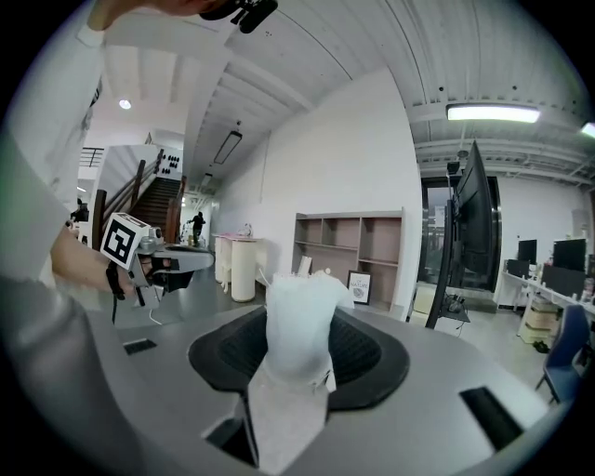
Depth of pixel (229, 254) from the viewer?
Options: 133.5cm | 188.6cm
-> 188.6cm
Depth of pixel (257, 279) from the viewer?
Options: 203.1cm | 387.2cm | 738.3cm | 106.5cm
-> 203.1cm
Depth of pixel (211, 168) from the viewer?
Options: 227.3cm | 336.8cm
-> 336.8cm
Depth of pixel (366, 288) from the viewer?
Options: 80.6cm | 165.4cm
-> 80.6cm
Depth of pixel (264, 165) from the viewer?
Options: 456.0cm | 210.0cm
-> 210.0cm
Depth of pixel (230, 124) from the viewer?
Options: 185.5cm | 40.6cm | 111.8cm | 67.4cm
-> 185.5cm
